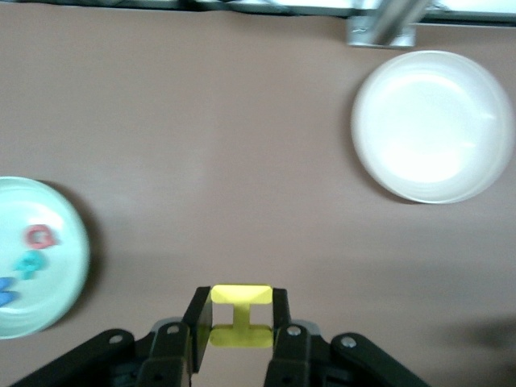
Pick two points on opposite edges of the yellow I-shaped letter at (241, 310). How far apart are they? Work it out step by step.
Physical size: about 2.9 cm
Edges: (240, 346), (242, 284)
Apparent size = sqrt((242 - 240)^2 + (346 - 284)^2) = 62 px
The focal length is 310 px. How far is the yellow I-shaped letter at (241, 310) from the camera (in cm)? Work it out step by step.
Depth = focal length * physical size / apparent size = 310 * 2.9 / 62 = 14.5 cm
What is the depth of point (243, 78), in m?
0.423
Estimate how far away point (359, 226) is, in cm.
41.5
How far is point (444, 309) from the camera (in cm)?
41.1
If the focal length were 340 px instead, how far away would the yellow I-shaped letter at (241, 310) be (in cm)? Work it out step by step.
Depth = focal length * physical size / apparent size = 340 * 2.9 / 62 = 15.9 cm
